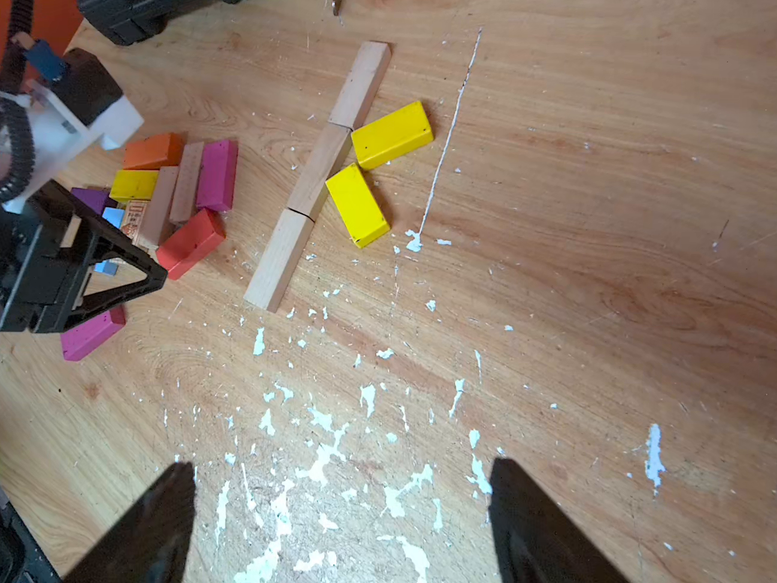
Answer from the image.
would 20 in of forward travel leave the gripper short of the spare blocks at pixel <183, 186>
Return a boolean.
False
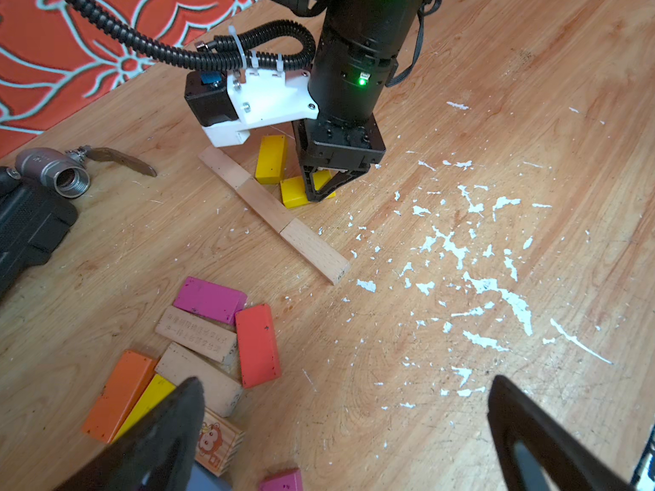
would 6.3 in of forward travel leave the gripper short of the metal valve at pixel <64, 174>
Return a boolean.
True
